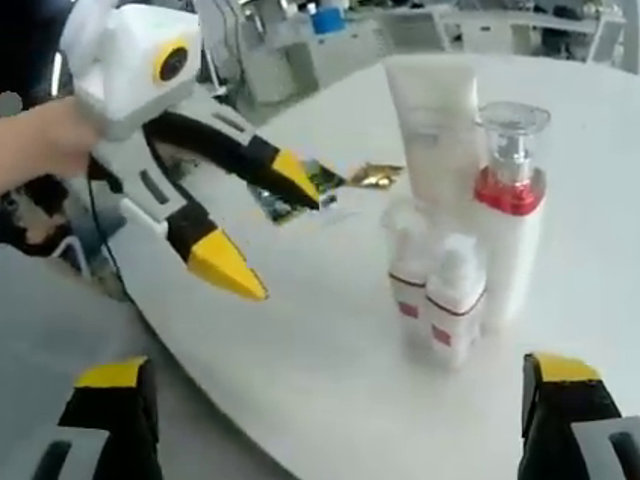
> the depth at the surface at (x=422, y=38)?
165.5 centimeters
> the depth at the tube at (x=434, y=129)?
17.3 centimeters
> the depth at the surface at (x=315, y=58)?
270.4 centimeters
> the depth at the surface at (x=371, y=294)?
28.7 centimeters
> the depth at the surface at (x=345, y=439)?
19.4 centimeters
> the depth at the surface at (x=158, y=127)?
19.0 centimeters
> the depth at the surface at (x=330, y=288)?
30.8 centimeters
> Say whether the surface at (x=498, y=442) is located less than 29 centimeters from the camera that shot this. (yes/no)
yes
